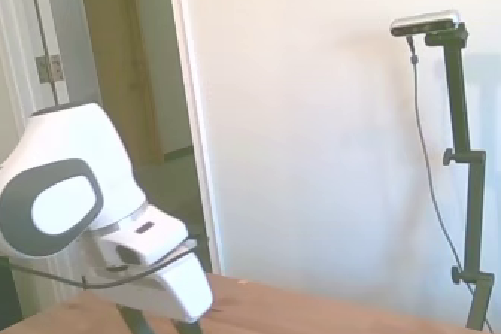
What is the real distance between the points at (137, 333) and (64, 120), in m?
0.305
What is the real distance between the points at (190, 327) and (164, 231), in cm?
12.6
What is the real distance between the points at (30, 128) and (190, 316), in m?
0.255
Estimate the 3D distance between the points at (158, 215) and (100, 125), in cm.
11.7
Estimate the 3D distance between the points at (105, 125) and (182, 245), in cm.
15.1
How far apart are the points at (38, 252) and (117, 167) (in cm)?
12.3
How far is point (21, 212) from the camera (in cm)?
53.0
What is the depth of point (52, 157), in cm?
57.0
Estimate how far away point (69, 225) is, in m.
0.559
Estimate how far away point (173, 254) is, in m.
0.622
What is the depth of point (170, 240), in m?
0.614
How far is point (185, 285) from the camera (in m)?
0.616
